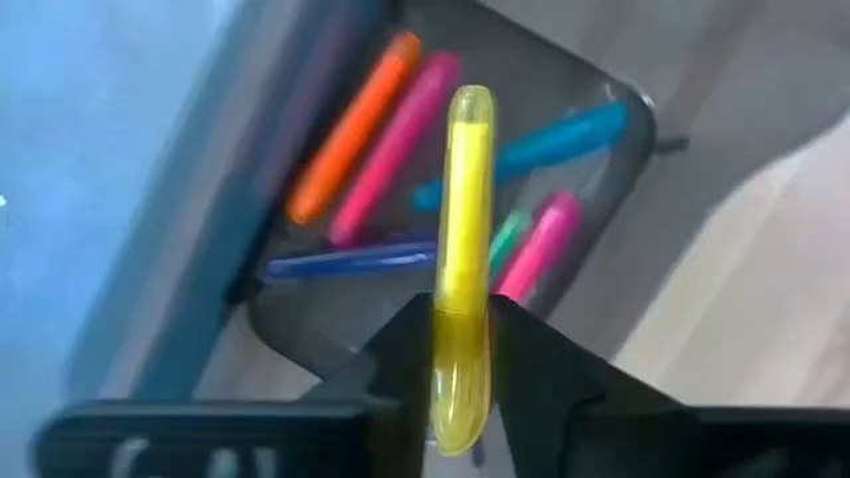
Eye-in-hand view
jaw tip to the grey tray at [316, 316] distance (millimeters): 100
the green marker at [518, 221] camera depth (millimeters): 171
EE-frame vertical error the green marker at [518, 221] (millimeters; positive means down): -6
required lateral move for the green marker at [518, 221]: right
